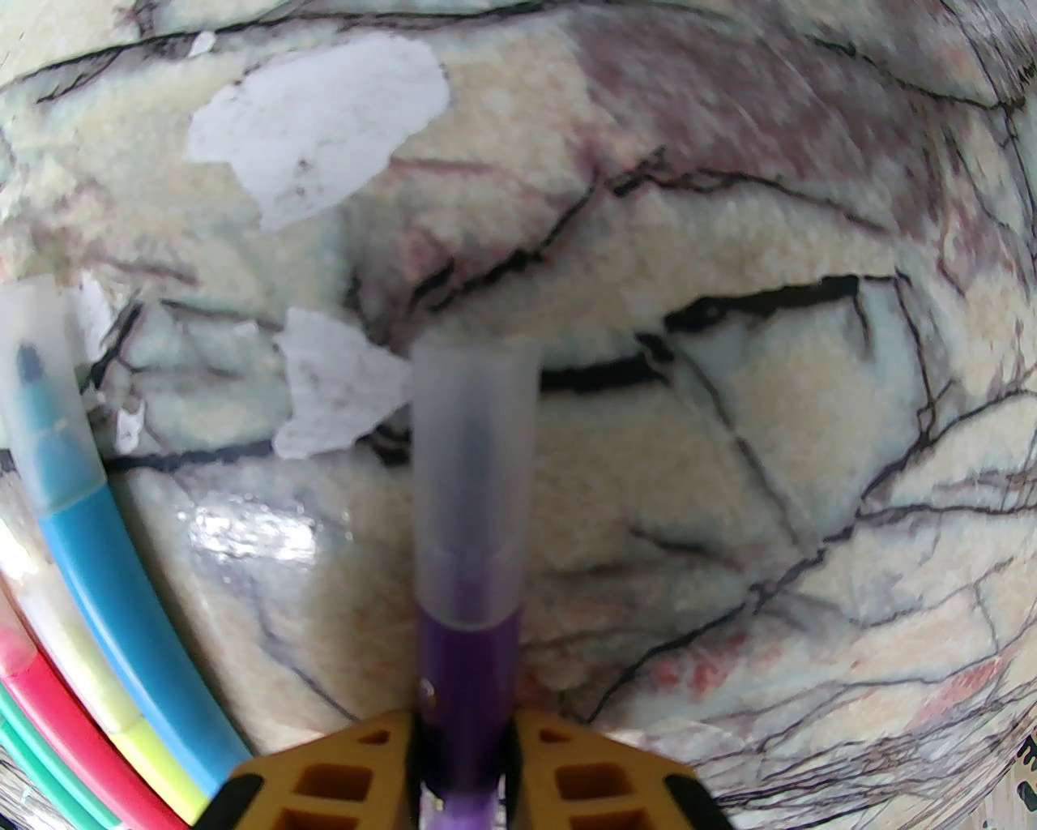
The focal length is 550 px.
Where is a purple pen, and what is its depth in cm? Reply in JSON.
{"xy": [473, 413], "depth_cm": 6.6}
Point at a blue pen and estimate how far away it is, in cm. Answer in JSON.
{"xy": [41, 408], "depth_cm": 6.4}
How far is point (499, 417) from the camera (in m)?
0.07
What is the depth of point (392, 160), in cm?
6.3
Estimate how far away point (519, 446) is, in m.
0.07
